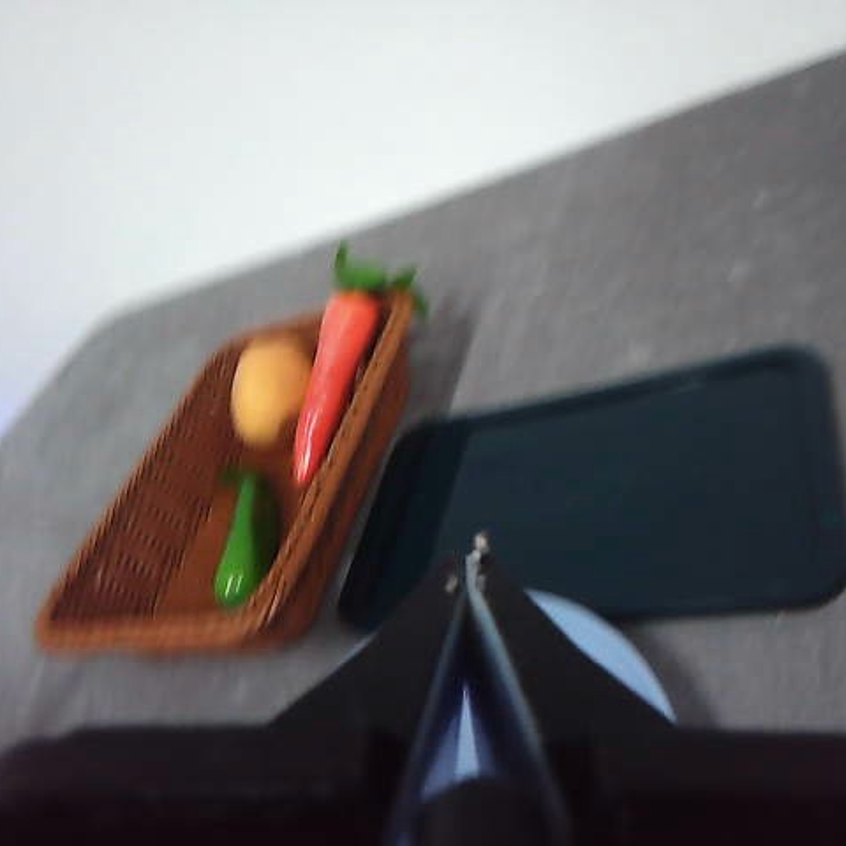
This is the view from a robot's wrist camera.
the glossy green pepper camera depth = 48.4 cm
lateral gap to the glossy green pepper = left 12.9 cm
